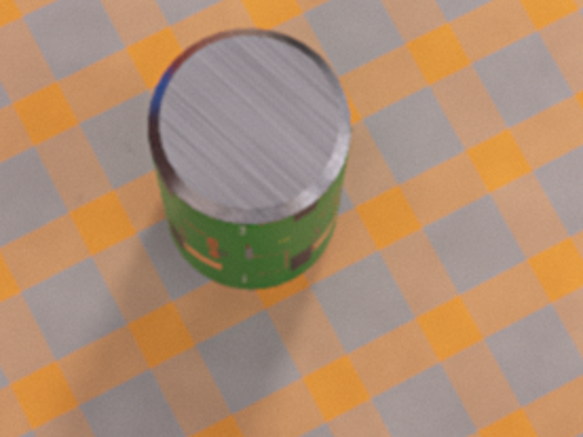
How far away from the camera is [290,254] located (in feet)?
2.169

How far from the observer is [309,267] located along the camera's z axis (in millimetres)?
709

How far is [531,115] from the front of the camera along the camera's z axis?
732mm

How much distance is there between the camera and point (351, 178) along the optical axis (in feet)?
2.379

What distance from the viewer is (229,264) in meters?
0.668

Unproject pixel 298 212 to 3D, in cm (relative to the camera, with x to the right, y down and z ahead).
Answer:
(0.2, -0.2, 60.2)

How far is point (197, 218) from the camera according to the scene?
0.613m

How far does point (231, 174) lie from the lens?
599mm

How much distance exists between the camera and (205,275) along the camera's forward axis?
2.320 feet

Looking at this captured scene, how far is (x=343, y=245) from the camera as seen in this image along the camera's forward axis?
71.9cm
